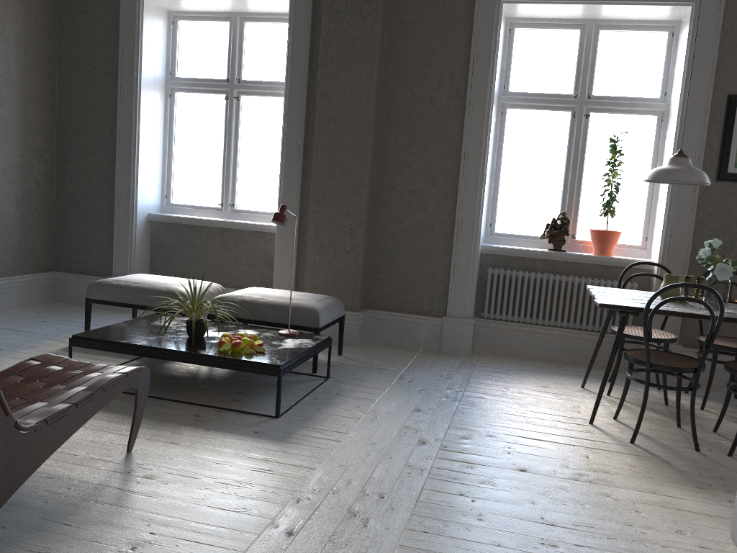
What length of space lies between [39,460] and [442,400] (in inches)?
90.1

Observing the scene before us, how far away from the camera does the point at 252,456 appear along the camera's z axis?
291 cm

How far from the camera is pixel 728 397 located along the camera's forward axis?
146 inches

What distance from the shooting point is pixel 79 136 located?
5.80m

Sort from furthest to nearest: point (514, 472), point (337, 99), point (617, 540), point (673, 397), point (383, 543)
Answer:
point (337, 99) > point (673, 397) > point (514, 472) > point (617, 540) > point (383, 543)

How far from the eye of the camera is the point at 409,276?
524 centimetres

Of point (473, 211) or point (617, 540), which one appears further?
point (473, 211)

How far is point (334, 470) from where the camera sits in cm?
283

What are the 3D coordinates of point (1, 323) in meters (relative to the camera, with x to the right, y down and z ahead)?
(-3.09, 0.37, 5.00)

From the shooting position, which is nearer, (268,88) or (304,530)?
(304,530)

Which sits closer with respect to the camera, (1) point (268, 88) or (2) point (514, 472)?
(2) point (514, 472)

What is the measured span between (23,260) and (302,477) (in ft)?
13.8

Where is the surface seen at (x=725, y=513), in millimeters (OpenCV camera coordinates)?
(1413, 1015, 2738)

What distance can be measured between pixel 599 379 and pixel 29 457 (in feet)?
12.5

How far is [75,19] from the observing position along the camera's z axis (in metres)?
5.69

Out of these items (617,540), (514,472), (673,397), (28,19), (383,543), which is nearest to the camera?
(383,543)

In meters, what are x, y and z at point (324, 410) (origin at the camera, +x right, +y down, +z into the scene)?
(-0.41, 0.76, 3.61)

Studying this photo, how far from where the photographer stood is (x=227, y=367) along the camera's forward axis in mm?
3462

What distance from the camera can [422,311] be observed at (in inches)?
207

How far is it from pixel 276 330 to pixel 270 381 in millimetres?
348

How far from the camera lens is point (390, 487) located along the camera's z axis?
272cm

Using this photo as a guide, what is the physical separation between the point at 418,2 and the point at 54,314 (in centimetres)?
401

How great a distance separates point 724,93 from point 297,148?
328 centimetres
